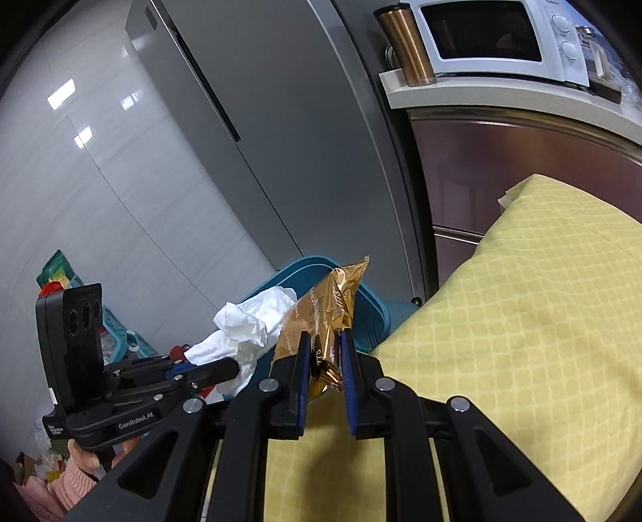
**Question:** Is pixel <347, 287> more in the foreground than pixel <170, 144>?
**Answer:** yes

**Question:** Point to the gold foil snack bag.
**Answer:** <325, 317>

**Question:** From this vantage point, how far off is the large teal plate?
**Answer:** I don't see the large teal plate anywhere in the frame.

